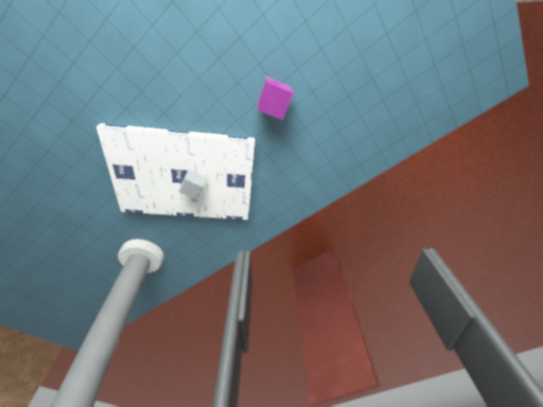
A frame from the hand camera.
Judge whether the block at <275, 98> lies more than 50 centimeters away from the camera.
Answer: No
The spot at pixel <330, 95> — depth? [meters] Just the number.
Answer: 0.392
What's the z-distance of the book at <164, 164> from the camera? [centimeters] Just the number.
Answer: 43.4
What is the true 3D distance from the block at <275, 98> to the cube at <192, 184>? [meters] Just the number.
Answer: 0.191
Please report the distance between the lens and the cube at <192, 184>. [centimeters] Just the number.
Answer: 42.3
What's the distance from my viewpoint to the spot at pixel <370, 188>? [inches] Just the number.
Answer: 63.6
